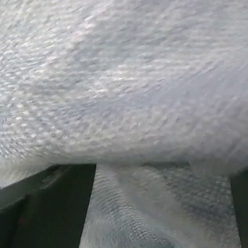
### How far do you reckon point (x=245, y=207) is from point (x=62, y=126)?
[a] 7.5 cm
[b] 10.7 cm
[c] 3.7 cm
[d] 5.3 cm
a

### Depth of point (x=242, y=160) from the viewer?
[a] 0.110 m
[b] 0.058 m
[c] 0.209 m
a

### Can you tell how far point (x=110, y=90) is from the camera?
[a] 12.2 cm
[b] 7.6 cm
a

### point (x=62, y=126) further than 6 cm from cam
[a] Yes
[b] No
a

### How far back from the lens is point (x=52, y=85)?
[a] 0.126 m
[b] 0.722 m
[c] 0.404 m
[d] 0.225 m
a

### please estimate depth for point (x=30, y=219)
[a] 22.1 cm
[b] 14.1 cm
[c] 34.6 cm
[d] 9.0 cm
d

